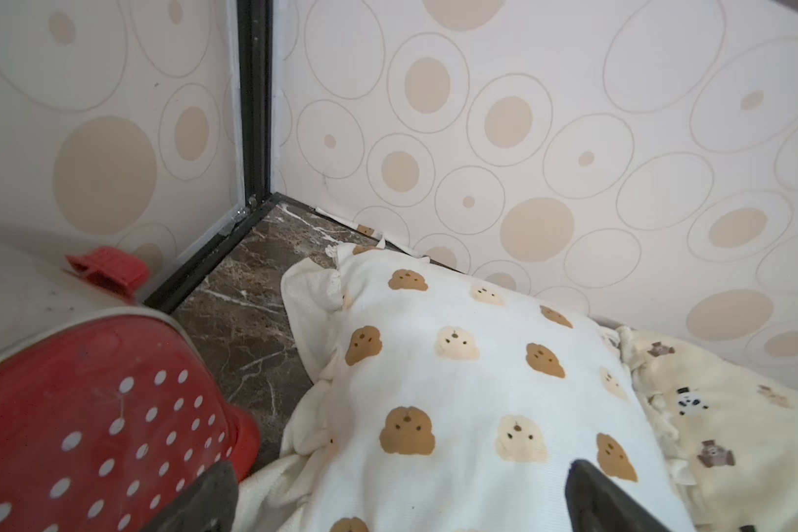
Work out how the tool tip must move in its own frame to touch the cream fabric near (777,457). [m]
right 0.373 m, down 0.196 m, forward 0.157 m
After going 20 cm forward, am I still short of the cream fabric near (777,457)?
no
